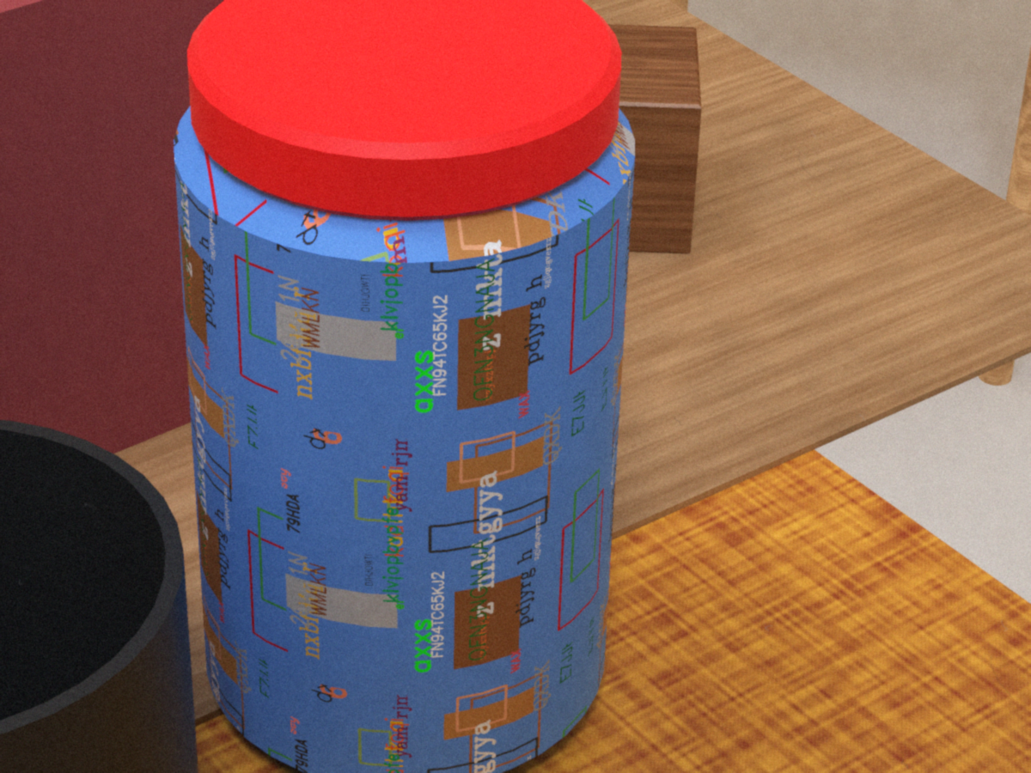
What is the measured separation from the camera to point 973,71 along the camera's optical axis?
2.500 metres

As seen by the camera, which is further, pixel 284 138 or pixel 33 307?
pixel 33 307

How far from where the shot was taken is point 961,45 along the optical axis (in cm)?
254.7

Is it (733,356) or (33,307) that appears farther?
(733,356)

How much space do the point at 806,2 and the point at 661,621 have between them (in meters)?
2.148

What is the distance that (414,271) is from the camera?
0.416 meters

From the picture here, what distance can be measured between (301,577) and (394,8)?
10.6cm

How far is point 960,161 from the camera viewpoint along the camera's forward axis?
7.711 feet

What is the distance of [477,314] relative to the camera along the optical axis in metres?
0.423

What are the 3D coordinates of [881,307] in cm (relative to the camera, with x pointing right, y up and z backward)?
(9.5, 2.1, -64.3)

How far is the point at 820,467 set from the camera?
1.929ft

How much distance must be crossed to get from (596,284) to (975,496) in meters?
1.524

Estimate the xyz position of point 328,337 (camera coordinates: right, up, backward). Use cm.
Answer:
(-3.2, 0.9, -42.5)

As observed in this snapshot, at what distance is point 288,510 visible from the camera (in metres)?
0.451

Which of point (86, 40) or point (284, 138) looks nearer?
point (284, 138)

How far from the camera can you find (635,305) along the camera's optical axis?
640mm

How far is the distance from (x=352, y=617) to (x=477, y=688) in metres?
0.030

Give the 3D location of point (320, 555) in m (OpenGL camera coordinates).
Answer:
(-0.036, -0.031, -0.454)

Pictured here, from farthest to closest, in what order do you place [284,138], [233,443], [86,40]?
[86,40] > [233,443] > [284,138]

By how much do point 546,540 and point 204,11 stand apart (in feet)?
0.501

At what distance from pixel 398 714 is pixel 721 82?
32.1cm

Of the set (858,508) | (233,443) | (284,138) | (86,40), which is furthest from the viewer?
(858,508)

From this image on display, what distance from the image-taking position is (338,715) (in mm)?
476
